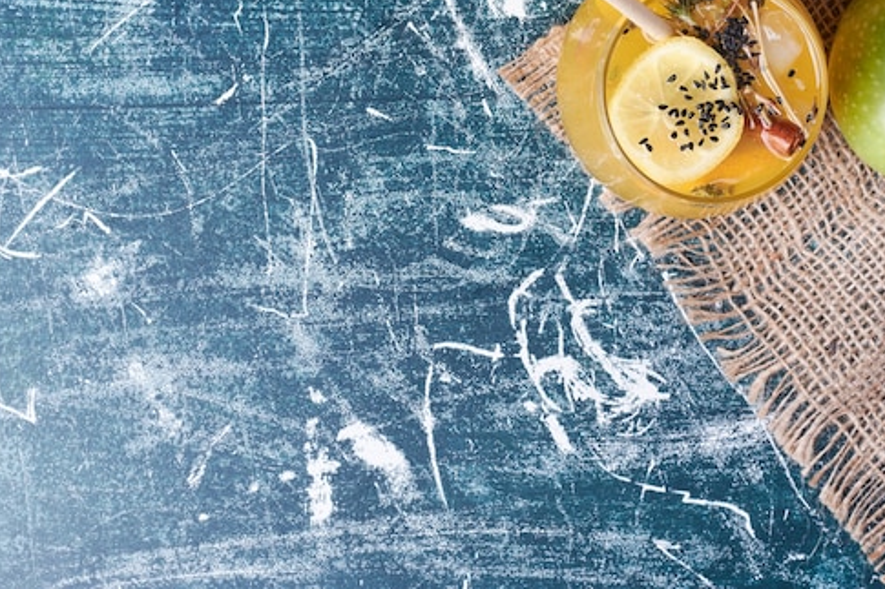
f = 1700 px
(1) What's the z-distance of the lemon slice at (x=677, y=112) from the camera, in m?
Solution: It's roughly 0.555 meters from the lens.
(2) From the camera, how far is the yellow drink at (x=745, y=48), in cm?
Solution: Somewhere near 56.4 centimeters.
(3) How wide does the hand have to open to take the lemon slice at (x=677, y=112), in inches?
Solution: About 2.0 inches across.
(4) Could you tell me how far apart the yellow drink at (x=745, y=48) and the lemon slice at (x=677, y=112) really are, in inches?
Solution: Estimated: 1.3 inches.
